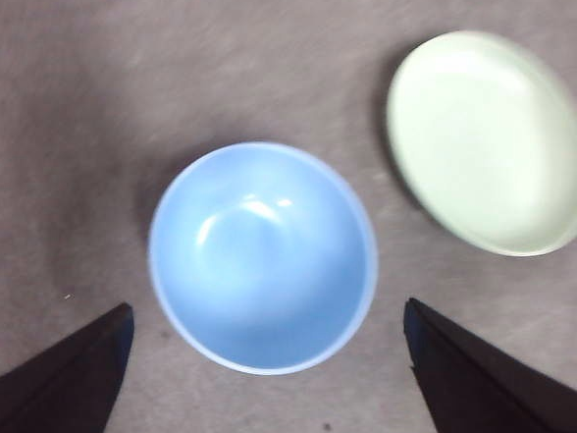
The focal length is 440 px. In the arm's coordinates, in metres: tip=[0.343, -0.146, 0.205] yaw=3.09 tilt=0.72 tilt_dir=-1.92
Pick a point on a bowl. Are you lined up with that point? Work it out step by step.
Bowl: at (263, 255)
Spot straight below the gripper: (212, 336)
Error right in the image ≈ 0.038 m
Error up in the image ≈ 0.055 m
Image right, in the arm's axes = (cos(yaw), sin(yaw)) = (cos(3.09), sin(3.09)) = (-0.999, 0.052)
Image up, in the arm's axes = (-sin(yaw), cos(yaw)) = (-0.052, -0.999)
Move = error right * image right + error up * image up = 0.038 * (-0.999, 0.052) + 0.055 * (-0.052, -0.999) = (-0.041, -0.053) m
Target = tip + move = (0.343, -0.146) + (-0.041, -0.053) = (0.302, -0.199) m
Length of the move = sqrt((-0.041)^2 + (-0.053)^2) = 0.067 m
Lined up (within 0.02 m)? 0.067 >= 0.02, so no
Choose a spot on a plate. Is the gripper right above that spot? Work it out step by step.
Plate: at (488, 140)
Spot straight below the gripper: (212, 336)
Error right in the image ≈ 0.246 m
Error up in the image ≈ 0.171 m
Image right, in the arm's axes = (cos(yaw), sin(yaw)) = (cos(3.09), sin(3.09)) = (-0.999, 0.052)
Image up, in the arm's axes = (-sin(yaw), cos(yaw)) = (-0.052, -0.999)
Move = error right * image right + error up * image up = 0.246 * (-0.999, 0.052) + 0.171 * (-0.052, -0.999) = (-0.255, -0.158) m
Target = tip + move = (0.343, -0.146) + (-0.255, -0.158) = (0.088, -0.304) m
Length of the move = sqrt((-0.255)^2 + (-0.158)^2) = 0.300 m
Lined up (within 0.02 m)? 0.300 >= 0.02, so no
